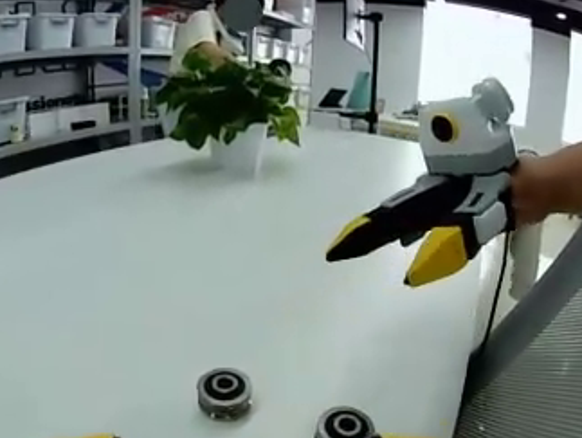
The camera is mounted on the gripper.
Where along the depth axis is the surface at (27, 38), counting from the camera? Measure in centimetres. 168.2 centimetres.
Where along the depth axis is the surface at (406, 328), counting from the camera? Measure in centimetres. 38.0 centimetres.
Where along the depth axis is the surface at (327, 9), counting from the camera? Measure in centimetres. 530.2 centimetres.
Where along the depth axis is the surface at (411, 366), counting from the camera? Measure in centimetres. 32.4 centimetres.
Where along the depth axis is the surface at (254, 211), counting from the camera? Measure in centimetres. 69.0 centimetres.
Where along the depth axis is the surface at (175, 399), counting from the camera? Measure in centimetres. 26.3 centimetres.
